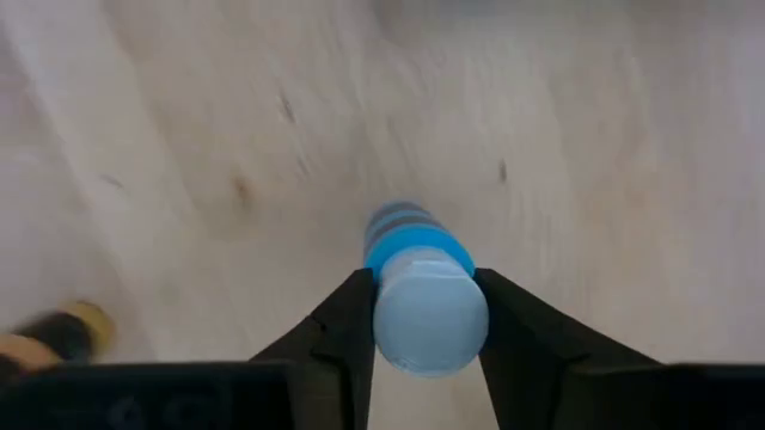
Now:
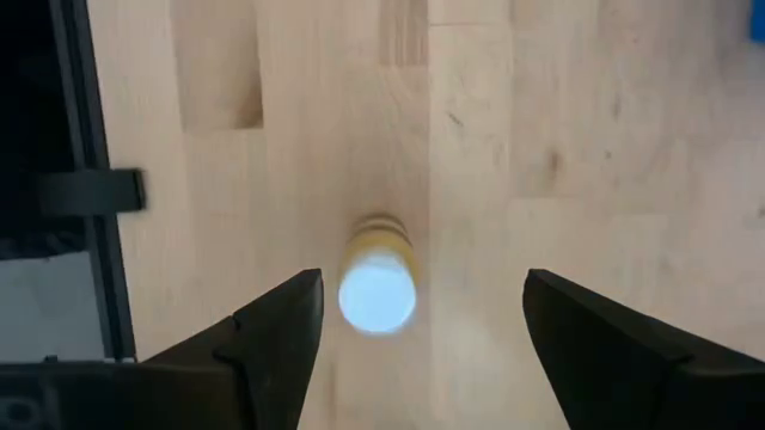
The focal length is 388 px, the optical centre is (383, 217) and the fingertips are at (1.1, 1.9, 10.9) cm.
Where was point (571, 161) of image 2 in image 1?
[263, 184]
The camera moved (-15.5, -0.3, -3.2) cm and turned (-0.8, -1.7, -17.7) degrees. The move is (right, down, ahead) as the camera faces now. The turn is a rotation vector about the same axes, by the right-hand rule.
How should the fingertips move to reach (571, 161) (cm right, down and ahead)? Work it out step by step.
Match in image 1: (263, 184)
Lens distortion: small
Corrected for the turn = (263, 184) rotated by (0.8, 1.7, 17.7) degrees = (291, 146)
Shift in x = 291 − 571 = -280 px
Pixels from centre = 291 − 383 = -92 px
Depth = (focal length × move right − pixels from centre × move ahead) / shift = (388 × (-15.5) − (-92) × (-3.2)) / (-280) = (-6014 − 294.4) / (-280) = -6308.4 / (-280) = 22.5 cm
Right of the camera = (x − centre x) × depth / focal length = (571 − 383) × 22.5 / 388 = 10.9 cm
Down from the camera = (y − centre y) × depth / focal length = (161 − 217) × 22.5 / 388 = -3.2 cm
Offset = (right, down, depth) − fingertips = (10.9, -3.2, 22.5) − (1.1, 1.9, 10.9) = (9.8, -5.1, 11.6) cm
Between the fingers? no
